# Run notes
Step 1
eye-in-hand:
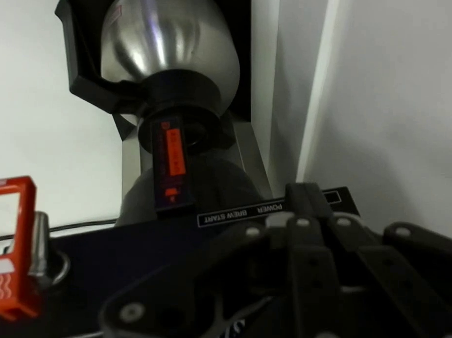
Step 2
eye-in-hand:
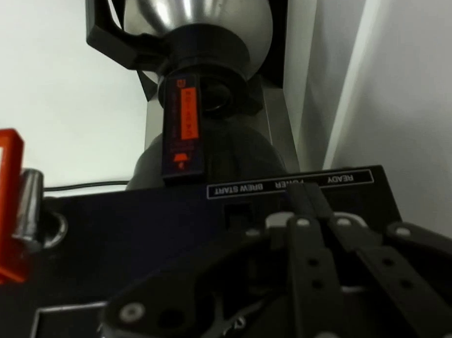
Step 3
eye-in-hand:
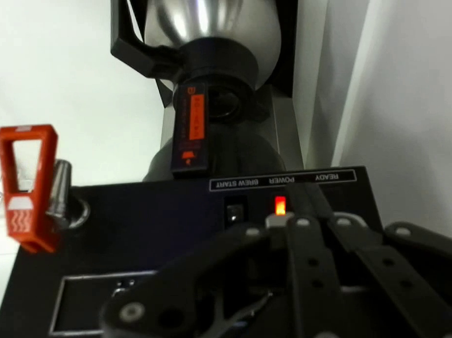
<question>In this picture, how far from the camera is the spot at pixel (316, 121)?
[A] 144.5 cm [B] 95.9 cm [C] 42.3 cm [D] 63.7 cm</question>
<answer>[D] 63.7 cm</answer>
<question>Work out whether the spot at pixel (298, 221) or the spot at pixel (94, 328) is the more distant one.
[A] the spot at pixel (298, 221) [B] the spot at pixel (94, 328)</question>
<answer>[A] the spot at pixel (298, 221)</answer>
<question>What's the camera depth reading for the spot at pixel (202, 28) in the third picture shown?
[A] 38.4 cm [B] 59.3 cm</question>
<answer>[A] 38.4 cm</answer>
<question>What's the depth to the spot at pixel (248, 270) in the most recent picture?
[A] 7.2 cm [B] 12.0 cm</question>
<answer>[B] 12.0 cm</answer>
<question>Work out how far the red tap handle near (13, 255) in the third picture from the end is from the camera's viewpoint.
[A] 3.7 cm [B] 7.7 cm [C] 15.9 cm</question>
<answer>[C] 15.9 cm</answer>
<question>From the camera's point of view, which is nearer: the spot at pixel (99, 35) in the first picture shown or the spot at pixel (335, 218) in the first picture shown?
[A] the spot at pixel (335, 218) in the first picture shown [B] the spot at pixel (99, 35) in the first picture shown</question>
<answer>[A] the spot at pixel (335, 218) in the first picture shown</answer>
